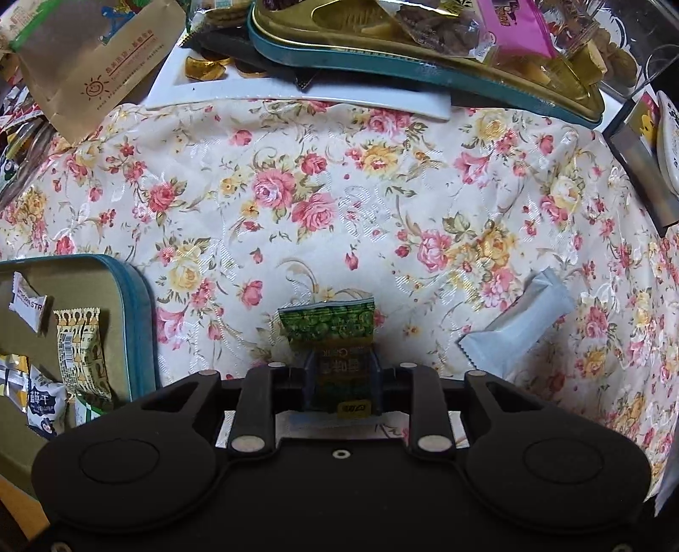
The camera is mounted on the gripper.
Question: Report the depth value at the small green pea snack packet seen at (334, 328). Report lengths in meters.
Answer: The camera is 0.17 meters from the small green pea snack packet seen at (334, 328).

Question: Tell me the distance from the viewpoint to the teal tin seen at (136, 314). Report lengths in meters.
Answer: Roughly 0.15 meters.

Question: distance from camera to the pale grey packet seen at (516, 325), in meters?
Answer: 0.16 meters from the camera.

Question: How long would a straight line from the pale grey packet seen at (516, 325) to the teal tin seen at (136, 314) be, in meters?
Answer: Close to 0.22 meters.

Question: Need depth of pixel (238, 61) from the camera. Report lengths in meters.
Answer: Around 0.19 meters.

Question: Depth of pixel (134, 203) from the viewer, in meters?
Answer: About 0.18 meters from the camera.

Question: I need to know: is pixel (451, 51) over 0.2 meters from the camera? Yes or no?
Answer: No.

Question: Which of pixel (464, 31) and pixel (579, 444) is the camera farther from?
Answer: That would be pixel (464, 31).

